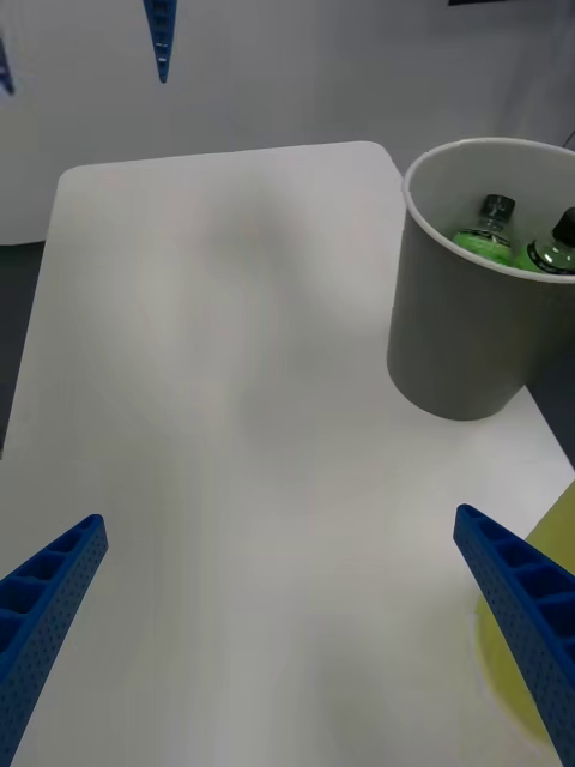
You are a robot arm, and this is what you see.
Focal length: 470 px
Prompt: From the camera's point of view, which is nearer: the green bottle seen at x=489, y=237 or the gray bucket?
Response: the gray bucket

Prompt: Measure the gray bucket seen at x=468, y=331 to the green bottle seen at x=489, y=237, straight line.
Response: 5.1 inches

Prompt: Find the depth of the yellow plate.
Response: 11.1 inches

